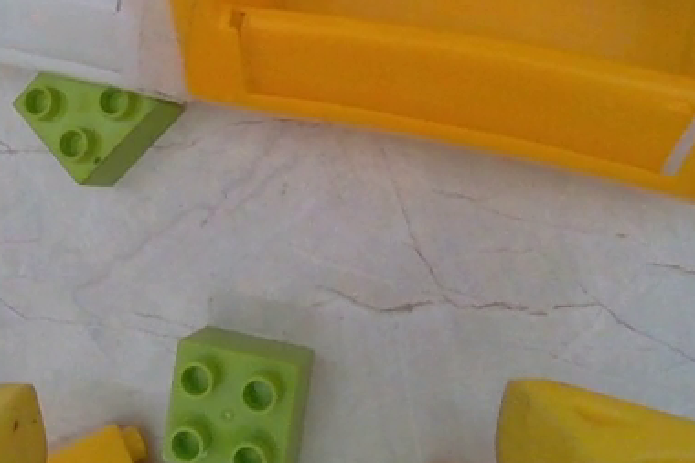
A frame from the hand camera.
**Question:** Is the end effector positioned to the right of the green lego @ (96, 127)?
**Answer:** yes

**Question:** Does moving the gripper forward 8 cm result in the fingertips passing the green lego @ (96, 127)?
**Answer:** no

